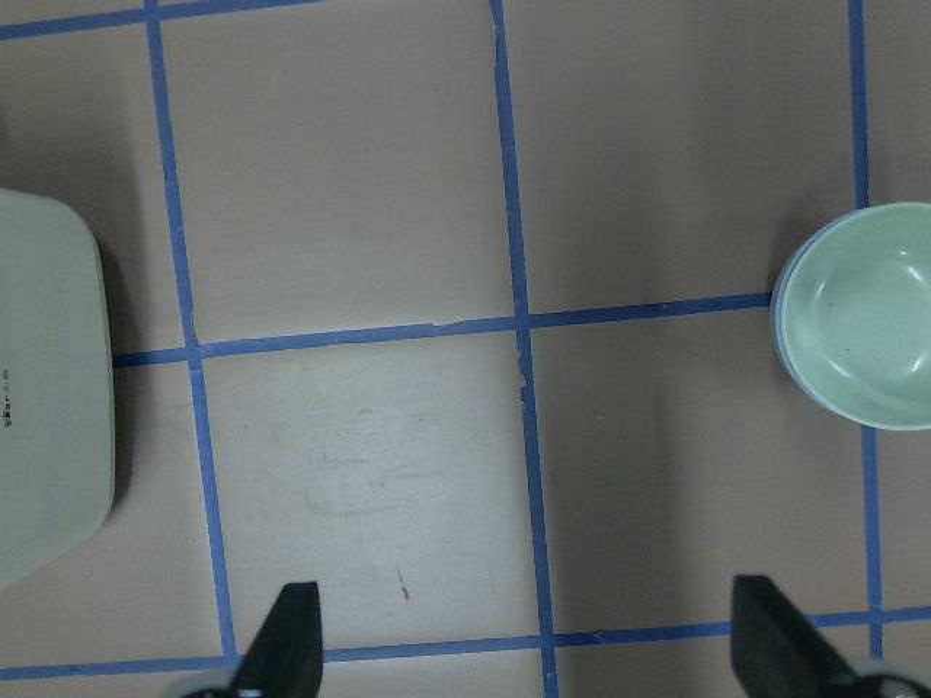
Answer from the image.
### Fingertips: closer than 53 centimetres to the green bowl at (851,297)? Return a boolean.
True

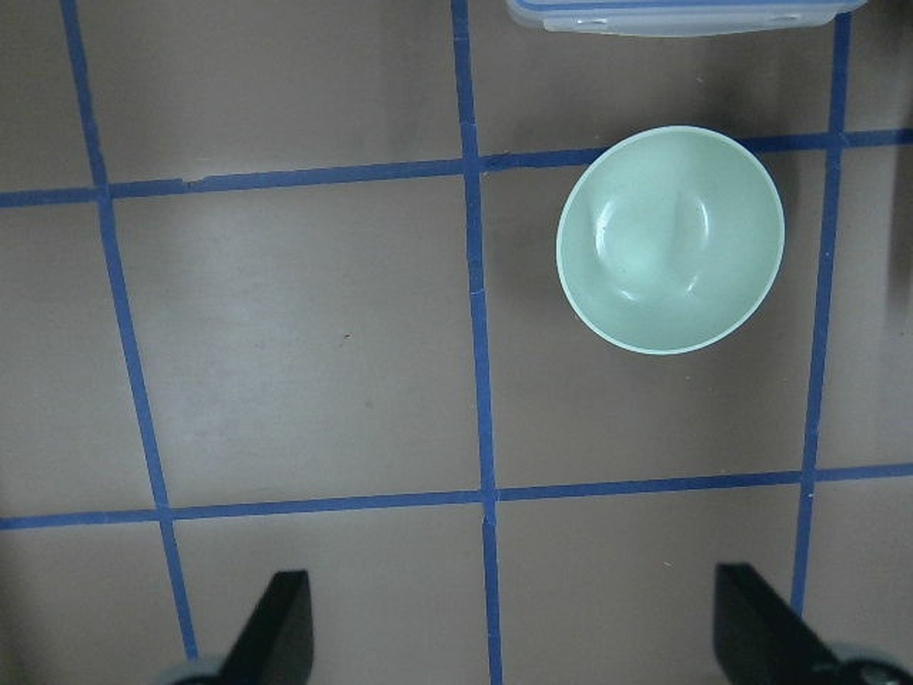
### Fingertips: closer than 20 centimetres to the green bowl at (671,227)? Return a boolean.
False

